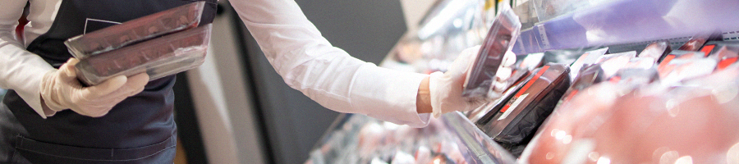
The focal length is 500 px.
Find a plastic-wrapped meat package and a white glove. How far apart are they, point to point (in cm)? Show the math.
Plastic-wrapped meat package: at (149, 57), depth ≈ 78.8 cm
White glove: at (86, 97), depth ≈ 84.3 cm
Offset in the image plane ≈ 14.5 cm
Depth offset = 84.3 - 78.8 = 5.5 cm
Total distance = √(offset in the image plane² + depth offset²) = √(14.5² + 5.5²) = 15.5 cm
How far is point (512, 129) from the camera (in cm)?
92.0
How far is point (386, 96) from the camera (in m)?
0.962
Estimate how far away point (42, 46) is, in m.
1.059
